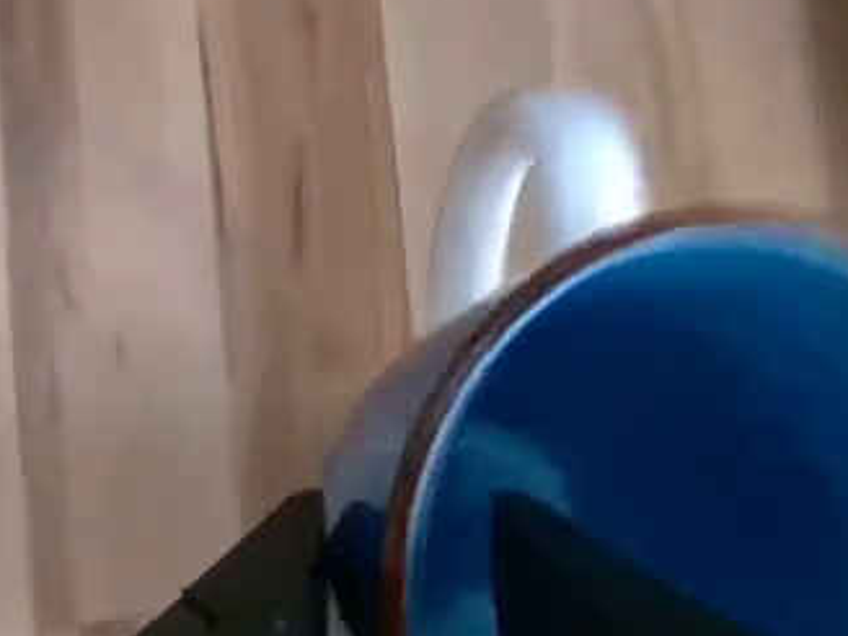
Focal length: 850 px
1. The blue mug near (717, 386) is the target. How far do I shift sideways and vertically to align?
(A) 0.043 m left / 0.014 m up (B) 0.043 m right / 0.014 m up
B
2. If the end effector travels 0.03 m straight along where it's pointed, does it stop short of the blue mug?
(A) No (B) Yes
A
